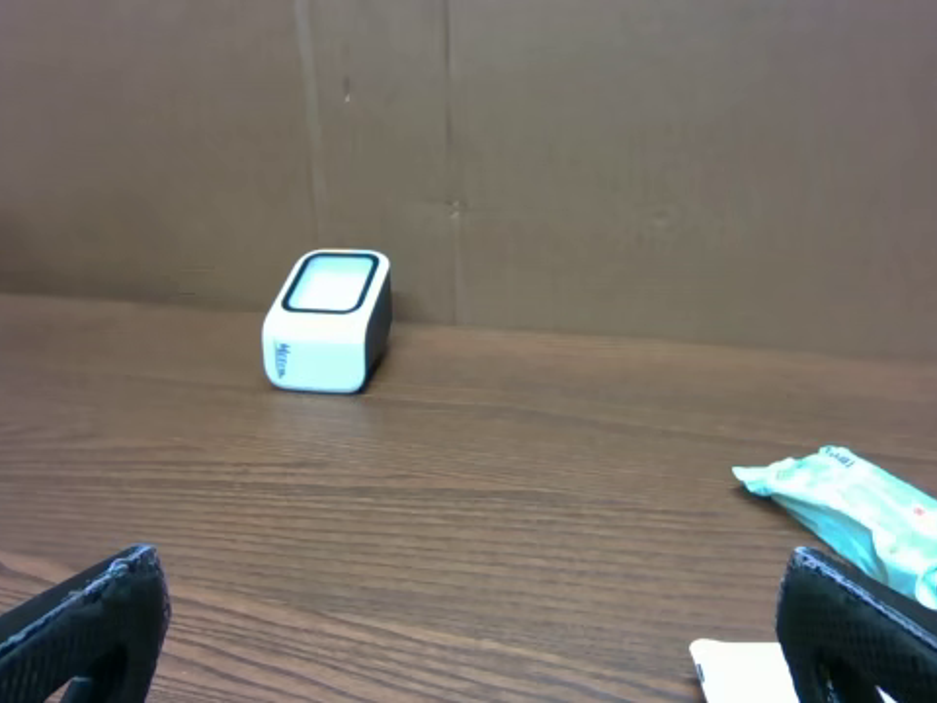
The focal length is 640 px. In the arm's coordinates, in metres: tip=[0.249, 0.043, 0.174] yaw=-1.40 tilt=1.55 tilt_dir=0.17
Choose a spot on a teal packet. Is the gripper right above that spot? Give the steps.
Teal packet: at (875, 522)
Spot straight below the gripper: below the picture
Offset right in the picture: about 0.216 m
Offset up in the picture: about 0.196 m
Picture right, in the arm's axes = (cos(yaw), sin(yaw)) = (cos(-1.40), sin(-1.40)) = (0.170, -0.985)
Picture up, in the arm's axes = (-sin(yaw), cos(yaw)) = (0.985, 0.170)
Move = offset right * picture right + offset up * picture up = 0.216 * (0.170, -0.985) + 0.196 * (0.985, 0.170) = (0.230, -0.179) m
Target = tip + move = (0.249, 0.043) + (0.230, -0.179) = (0.479, -0.136) m
Length of the move = sqrt(0.230^2 + (-0.179)^2) = 0.291 m
Lined up (within 0.02 m)? 0.291 >= 0.02, so no
